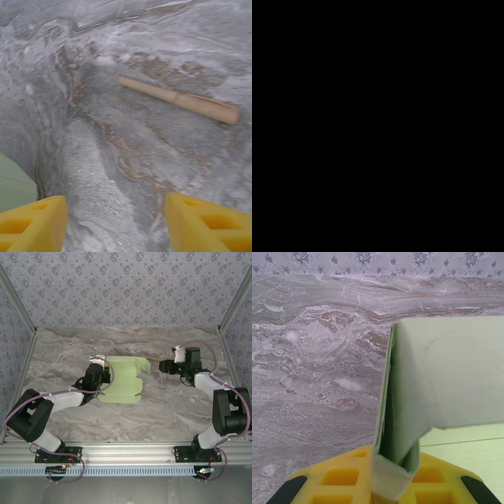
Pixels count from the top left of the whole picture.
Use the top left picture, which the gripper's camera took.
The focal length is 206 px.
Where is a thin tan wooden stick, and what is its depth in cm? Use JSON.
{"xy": [178, 99], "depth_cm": 20.1}
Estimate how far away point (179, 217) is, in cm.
7.5
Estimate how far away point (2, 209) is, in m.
0.145
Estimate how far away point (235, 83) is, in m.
0.192
